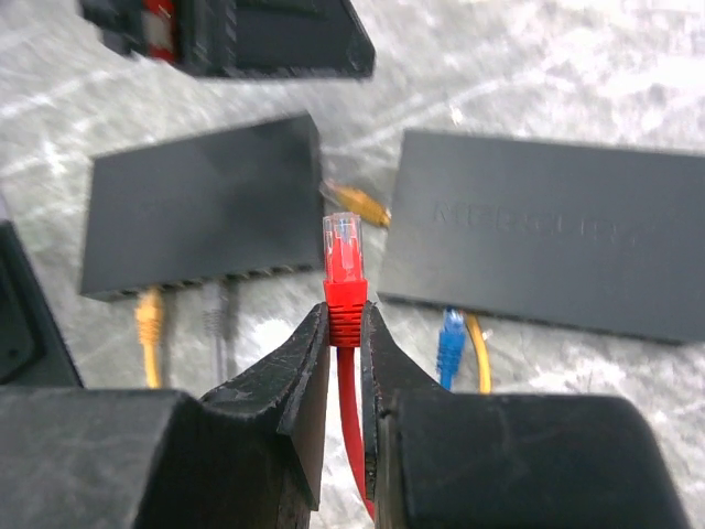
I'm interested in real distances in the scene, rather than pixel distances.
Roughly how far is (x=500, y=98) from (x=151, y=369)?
0.279 m

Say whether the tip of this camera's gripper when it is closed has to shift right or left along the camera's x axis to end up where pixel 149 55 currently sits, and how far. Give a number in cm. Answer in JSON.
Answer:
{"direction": "left", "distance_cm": 6.9}

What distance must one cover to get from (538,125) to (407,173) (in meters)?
0.094

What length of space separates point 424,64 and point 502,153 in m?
0.101

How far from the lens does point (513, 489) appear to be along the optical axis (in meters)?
0.030

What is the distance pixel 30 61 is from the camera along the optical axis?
37.5cm

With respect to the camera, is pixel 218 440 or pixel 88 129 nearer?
pixel 218 440

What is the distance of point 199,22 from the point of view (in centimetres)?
12.6

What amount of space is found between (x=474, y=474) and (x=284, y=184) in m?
0.249

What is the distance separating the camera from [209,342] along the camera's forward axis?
27.0 cm

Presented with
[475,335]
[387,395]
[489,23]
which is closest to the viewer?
[387,395]

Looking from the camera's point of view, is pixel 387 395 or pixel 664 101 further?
pixel 664 101

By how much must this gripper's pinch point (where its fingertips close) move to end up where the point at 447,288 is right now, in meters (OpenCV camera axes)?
(0.051, -0.005, 0.078)

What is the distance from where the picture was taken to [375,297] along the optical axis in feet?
0.853

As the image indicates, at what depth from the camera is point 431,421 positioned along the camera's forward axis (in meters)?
0.033

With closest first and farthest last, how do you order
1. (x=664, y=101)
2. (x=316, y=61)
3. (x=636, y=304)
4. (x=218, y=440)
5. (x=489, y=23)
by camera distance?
1. (x=218, y=440)
2. (x=316, y=61)
3. (x=636, y=304)
4. (x=664, y=101)
5. (x=489, y=23)

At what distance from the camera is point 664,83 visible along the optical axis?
26.3cm

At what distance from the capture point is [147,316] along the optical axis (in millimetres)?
266

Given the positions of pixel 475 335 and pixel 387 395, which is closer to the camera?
pixel 387 395

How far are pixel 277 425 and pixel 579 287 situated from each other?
0.195 meters

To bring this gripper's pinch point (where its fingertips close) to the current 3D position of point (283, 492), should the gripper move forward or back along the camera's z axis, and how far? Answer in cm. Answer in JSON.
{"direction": "back", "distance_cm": 8.1}

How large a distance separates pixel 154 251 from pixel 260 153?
9.0 cm

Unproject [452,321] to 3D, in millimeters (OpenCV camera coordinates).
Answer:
(50, 32, 235)

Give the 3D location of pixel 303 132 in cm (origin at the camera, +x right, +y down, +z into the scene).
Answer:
(-3.6, -8.1, 27.2)

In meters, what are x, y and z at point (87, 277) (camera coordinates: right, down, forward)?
(-0.174, 0.010, 0.275)

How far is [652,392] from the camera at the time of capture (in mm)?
220

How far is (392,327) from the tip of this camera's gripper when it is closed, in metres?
0.109
